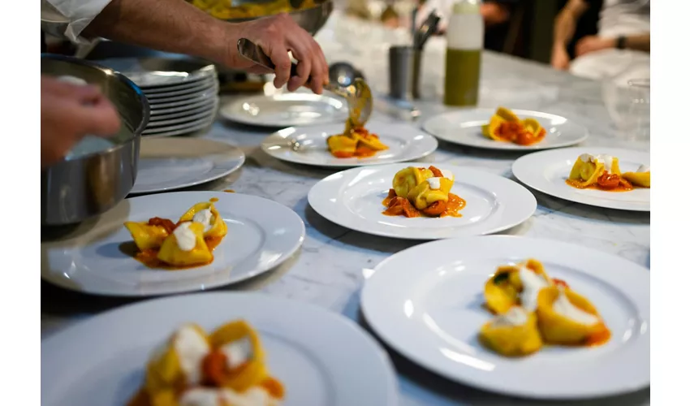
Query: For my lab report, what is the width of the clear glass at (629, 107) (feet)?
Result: about 0.2 feet
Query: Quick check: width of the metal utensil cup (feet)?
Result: about 0.2 feet
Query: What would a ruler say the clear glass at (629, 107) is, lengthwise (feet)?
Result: about 0.3 feet
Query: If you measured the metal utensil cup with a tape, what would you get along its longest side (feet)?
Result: about 0.3 feet
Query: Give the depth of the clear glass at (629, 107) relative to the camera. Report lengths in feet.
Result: about 5.0 feet
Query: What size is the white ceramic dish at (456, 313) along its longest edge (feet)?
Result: about 0.9 feet
